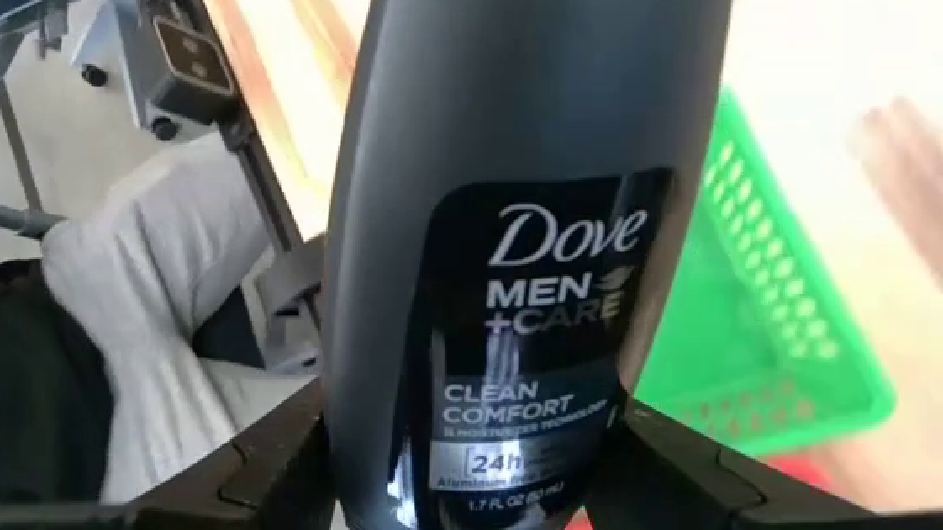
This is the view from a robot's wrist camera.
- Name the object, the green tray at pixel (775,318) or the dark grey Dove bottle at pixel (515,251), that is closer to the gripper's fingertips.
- The dark grey Dove bottle
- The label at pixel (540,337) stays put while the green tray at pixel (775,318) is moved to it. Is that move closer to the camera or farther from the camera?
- Closer
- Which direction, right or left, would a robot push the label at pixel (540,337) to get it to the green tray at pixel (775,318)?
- Right
